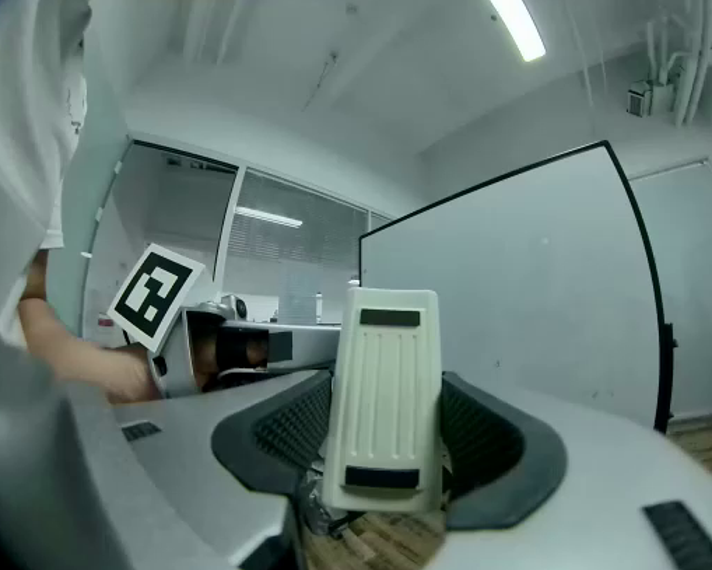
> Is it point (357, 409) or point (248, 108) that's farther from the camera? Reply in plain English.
Point (248, 108) is further away.
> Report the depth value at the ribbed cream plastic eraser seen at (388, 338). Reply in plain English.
Maybe 10.3 centimetres.
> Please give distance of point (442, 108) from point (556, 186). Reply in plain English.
The distance is about 252.4 centimetres.
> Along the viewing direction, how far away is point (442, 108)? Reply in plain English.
It's about 202.4 centimetres away.
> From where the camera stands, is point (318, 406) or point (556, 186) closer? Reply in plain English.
Point (318, 406), it seems.
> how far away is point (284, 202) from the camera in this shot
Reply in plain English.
171.0 centimetres from the camera.
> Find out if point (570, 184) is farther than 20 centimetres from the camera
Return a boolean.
true
